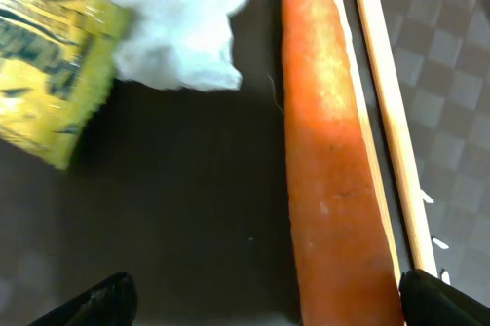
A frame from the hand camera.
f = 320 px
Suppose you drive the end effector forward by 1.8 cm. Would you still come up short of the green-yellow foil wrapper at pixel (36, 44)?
Yes.
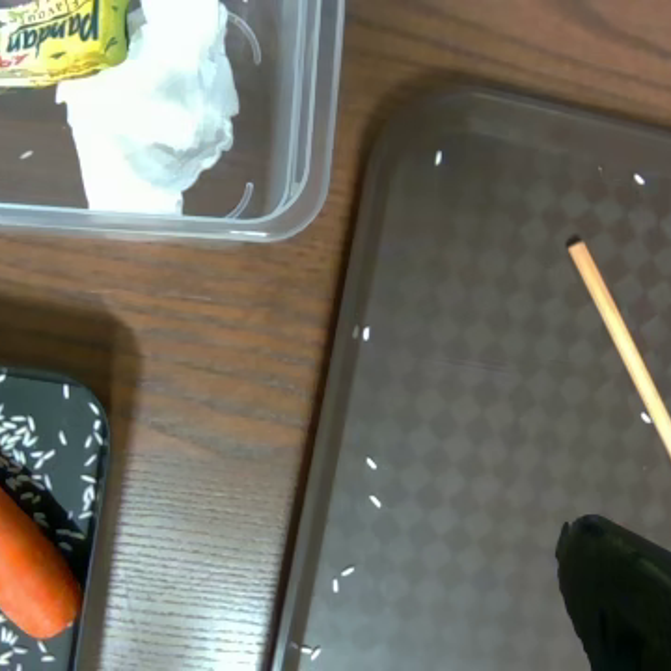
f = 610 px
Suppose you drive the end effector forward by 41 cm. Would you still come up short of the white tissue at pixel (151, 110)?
No.
